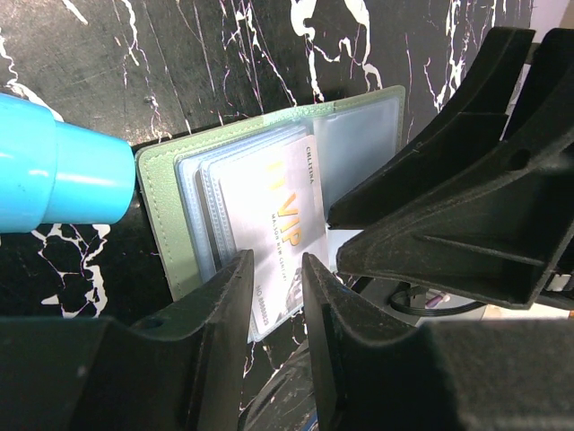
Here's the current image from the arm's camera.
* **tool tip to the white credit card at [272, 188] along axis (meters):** 0.025
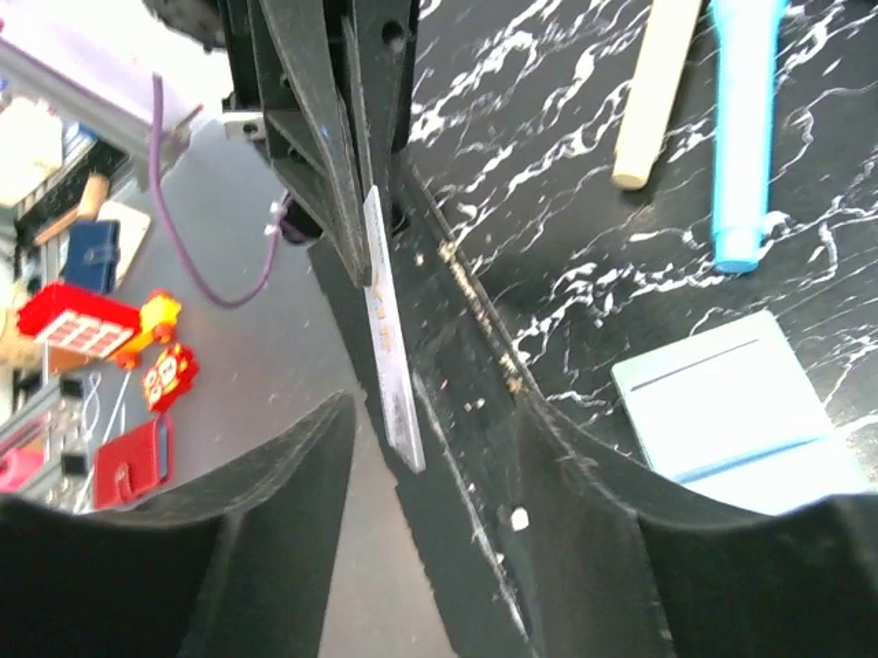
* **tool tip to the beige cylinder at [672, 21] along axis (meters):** 0.356
